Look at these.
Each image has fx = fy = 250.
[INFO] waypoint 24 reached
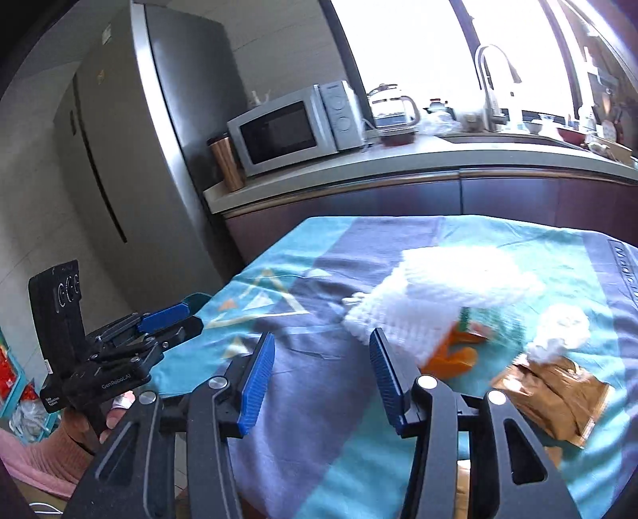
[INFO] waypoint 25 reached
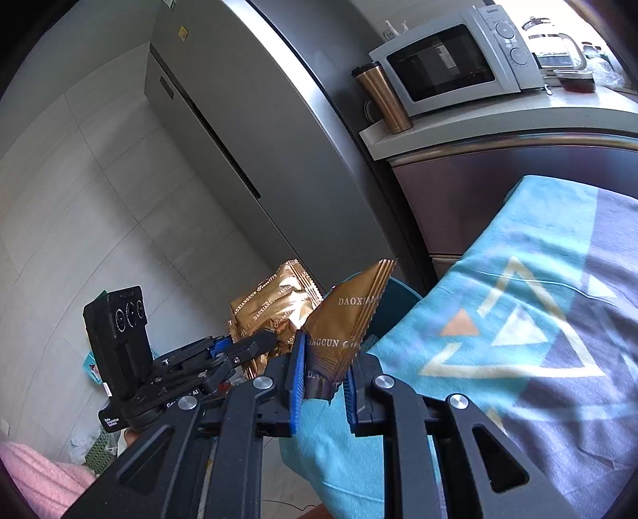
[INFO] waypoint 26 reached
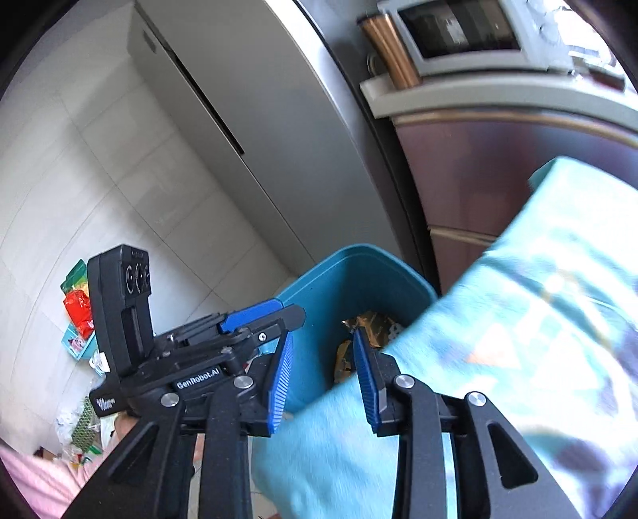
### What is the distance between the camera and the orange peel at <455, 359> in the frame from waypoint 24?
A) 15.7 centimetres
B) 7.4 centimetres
A)

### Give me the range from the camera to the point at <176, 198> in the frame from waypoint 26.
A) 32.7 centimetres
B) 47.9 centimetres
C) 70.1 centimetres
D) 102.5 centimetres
D)

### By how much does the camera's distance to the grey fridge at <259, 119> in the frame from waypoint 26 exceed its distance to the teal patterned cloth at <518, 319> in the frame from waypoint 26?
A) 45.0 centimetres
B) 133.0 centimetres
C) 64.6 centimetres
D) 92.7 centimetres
A)

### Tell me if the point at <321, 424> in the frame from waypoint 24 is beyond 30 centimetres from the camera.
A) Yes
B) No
B)

